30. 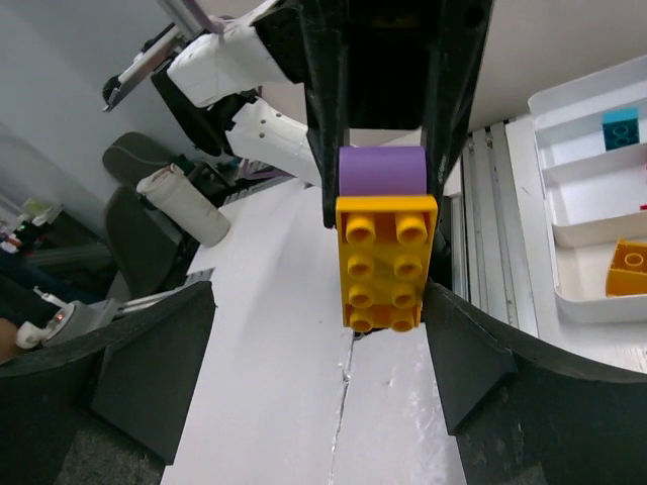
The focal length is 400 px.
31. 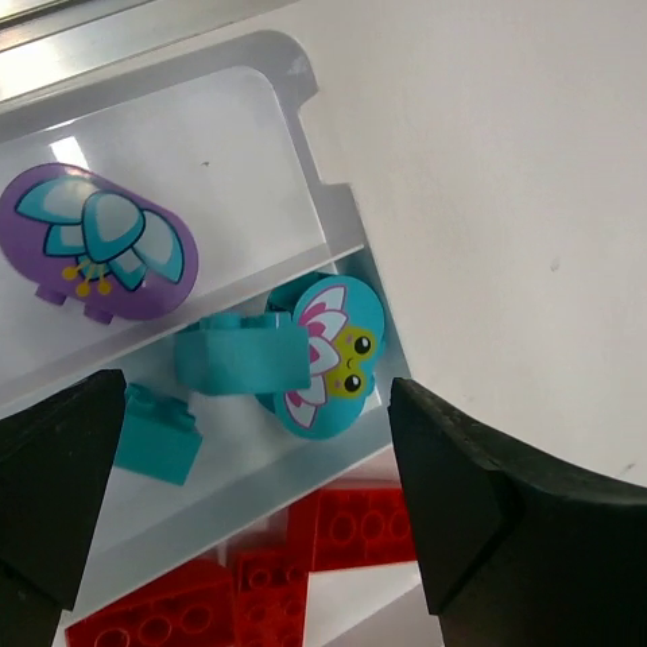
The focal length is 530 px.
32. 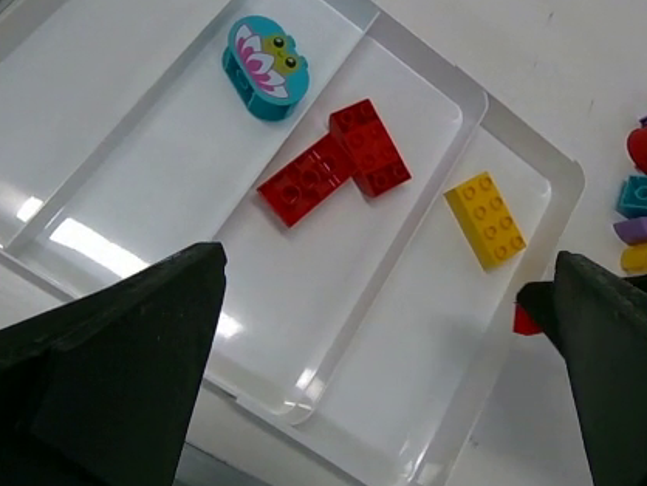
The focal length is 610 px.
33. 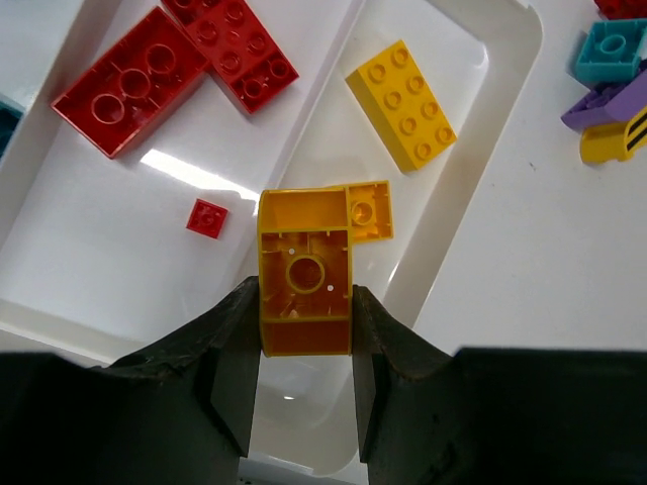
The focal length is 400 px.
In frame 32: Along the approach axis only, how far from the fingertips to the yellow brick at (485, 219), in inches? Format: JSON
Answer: {"answer_in": 7.2}
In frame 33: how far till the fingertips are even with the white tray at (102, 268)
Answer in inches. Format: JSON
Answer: {"answer_in": 1.3}
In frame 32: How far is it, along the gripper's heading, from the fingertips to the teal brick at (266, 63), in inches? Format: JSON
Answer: {"answer_in": 8.8}
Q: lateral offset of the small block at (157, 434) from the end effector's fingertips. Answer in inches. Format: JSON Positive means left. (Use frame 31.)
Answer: {"left_in": 1.3}
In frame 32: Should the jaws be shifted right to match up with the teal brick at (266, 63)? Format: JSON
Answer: {"answer": false}
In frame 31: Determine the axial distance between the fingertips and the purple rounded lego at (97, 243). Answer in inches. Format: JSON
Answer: {"answer_in": 1.7}
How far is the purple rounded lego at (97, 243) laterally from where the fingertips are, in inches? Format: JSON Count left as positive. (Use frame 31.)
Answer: {"left_in": 2.0}
